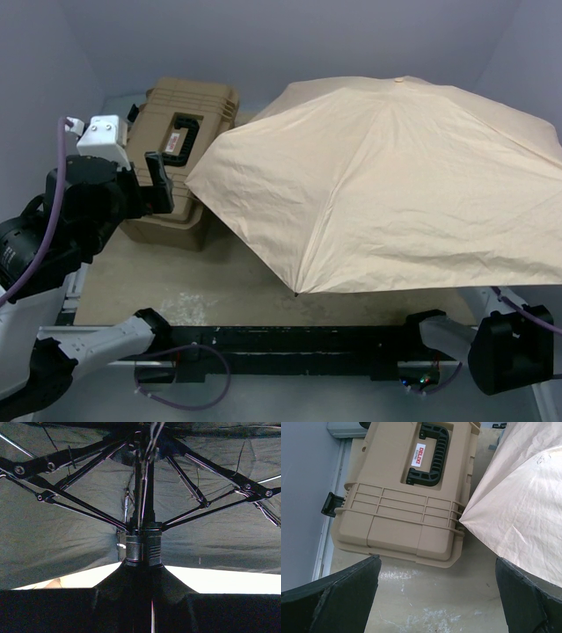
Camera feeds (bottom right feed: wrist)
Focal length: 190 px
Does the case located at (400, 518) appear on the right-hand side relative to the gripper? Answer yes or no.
No

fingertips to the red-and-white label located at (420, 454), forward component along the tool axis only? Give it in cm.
30.2

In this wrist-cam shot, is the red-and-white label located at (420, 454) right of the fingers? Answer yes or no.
No

